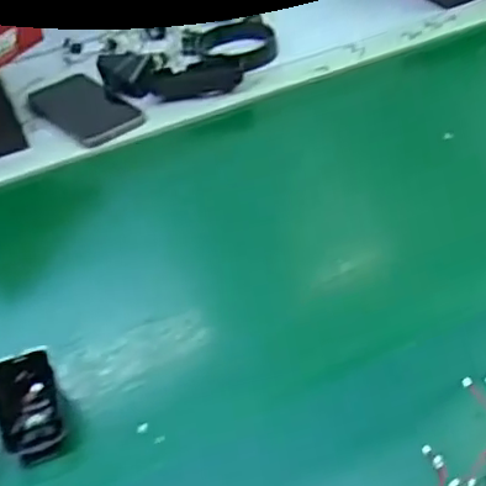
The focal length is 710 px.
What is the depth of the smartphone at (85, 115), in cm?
80.5
